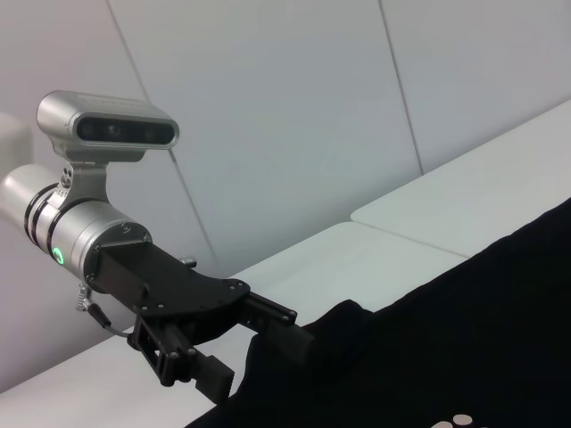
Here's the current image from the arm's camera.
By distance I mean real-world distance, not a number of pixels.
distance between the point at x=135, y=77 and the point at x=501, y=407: 0.62 m
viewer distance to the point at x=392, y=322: 0.54 m
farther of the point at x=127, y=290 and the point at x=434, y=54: the point at x=434, y=54
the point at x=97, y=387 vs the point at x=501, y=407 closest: the point at x=501, y=407
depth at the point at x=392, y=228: 0.78 m
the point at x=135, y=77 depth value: 0.76 m
